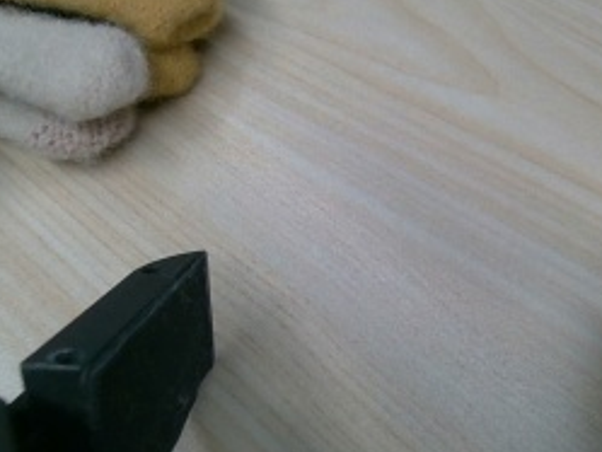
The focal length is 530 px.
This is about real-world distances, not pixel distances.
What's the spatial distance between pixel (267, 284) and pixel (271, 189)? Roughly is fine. Roughly 2 cm.
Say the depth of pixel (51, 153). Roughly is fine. Roughly 13 cm.
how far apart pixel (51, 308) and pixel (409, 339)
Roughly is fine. Roughly 7 cm.
